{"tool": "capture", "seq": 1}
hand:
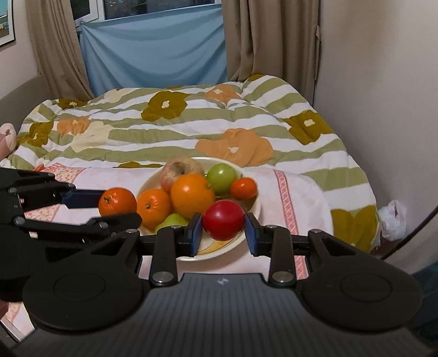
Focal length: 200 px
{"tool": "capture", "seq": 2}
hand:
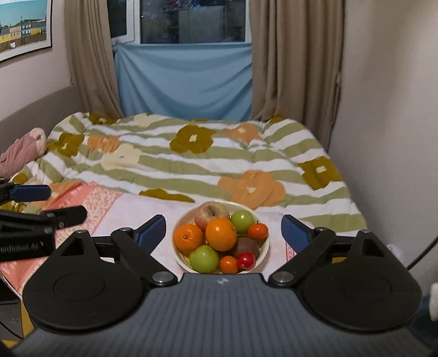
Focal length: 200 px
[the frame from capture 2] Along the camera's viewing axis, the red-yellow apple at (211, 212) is 401 mm out.
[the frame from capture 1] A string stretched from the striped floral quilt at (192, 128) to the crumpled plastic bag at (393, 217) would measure 889 mm.
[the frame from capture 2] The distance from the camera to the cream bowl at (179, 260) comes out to 340 mm.
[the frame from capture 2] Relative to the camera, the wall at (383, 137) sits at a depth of 754 mm.
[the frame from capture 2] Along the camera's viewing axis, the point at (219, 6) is 1175 mm out.
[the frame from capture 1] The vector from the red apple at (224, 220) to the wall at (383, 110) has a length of 901 mm.
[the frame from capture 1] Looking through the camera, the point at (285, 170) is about 643 mm away.
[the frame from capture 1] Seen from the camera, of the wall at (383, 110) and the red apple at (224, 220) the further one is the wall.
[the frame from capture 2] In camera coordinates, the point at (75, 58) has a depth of 1229 mm.
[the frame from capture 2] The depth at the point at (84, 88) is 1394 mm.
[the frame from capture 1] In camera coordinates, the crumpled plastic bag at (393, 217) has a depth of 547 mm.
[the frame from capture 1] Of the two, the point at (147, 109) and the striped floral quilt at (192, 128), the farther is the point at (147, 109).
